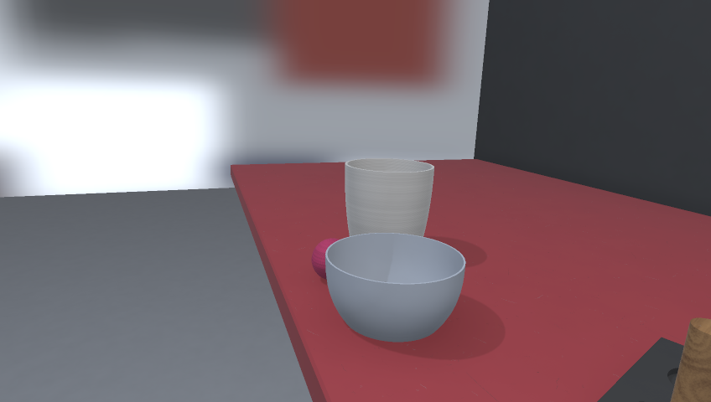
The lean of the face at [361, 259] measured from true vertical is 10°.
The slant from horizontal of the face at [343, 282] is 88°.
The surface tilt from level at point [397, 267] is 72°.
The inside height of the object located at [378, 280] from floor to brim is 43 mm.
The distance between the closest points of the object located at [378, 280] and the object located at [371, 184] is 49 mm.
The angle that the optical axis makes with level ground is 14°.
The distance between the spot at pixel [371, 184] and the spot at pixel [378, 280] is 98 mm.
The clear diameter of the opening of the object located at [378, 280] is 105 mm.
